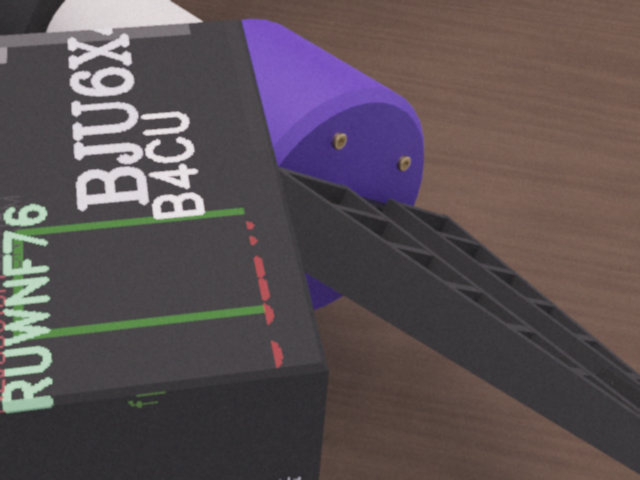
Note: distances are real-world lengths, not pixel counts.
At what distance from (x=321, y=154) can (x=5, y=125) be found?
15.5 centimetres

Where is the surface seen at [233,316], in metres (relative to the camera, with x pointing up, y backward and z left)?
(-0.010, -0.136, 0.011)

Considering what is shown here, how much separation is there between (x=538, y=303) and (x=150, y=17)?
0.161m

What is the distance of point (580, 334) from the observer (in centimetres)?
29.6

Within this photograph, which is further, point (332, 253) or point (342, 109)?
point (342, 109)

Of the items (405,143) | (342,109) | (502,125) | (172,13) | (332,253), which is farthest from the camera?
(502,125)

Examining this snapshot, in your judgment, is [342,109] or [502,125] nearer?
[342,109]

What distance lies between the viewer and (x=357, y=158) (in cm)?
31.9

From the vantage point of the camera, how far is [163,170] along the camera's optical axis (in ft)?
0.506

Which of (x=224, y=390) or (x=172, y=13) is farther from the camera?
(x=172, y=13)

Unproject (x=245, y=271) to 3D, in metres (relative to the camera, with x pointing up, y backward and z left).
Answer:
(-0.004, -0.141, 0.010)

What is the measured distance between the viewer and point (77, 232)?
0.145 metres

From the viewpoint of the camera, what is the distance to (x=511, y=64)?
0.512 metres

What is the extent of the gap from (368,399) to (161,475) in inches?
9.32

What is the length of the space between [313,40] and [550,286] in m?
0.178

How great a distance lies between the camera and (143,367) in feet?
0.426

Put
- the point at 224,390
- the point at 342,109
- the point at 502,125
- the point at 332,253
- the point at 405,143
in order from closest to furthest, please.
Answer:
the point at 224,390
the point at 332,253
the point at 342,109
the point at 405,143
the point at 502,125

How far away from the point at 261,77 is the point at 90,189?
0.167 metres

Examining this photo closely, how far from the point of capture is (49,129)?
0.159 meters

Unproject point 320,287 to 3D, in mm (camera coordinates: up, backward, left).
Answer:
(-15, -340, 0)

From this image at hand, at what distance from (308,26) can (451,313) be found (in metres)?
0.291

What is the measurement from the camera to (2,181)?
15.1cm

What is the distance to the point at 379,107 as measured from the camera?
31.4cm
